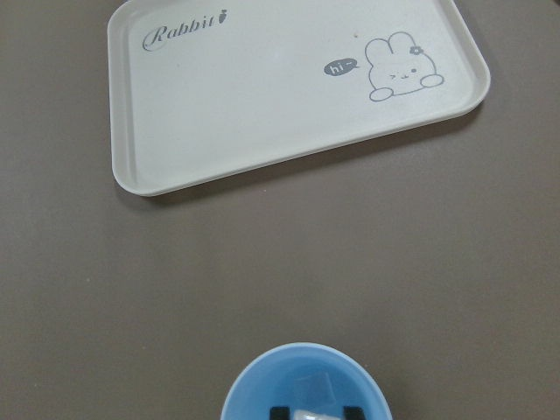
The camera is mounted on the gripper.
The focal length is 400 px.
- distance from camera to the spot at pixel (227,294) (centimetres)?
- About 28.9 centimetres from the camera.
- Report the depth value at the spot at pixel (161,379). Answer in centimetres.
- The camera is 27.5 centimetres from the spot at pixel (161,379).
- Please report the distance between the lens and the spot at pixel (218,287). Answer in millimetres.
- 292 millimetres.
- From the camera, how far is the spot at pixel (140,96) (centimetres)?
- Looks like 37.0 centimetres.
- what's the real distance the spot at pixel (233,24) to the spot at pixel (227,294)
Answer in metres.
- I get 0.254 metres.
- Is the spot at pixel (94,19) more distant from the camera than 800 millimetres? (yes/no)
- no
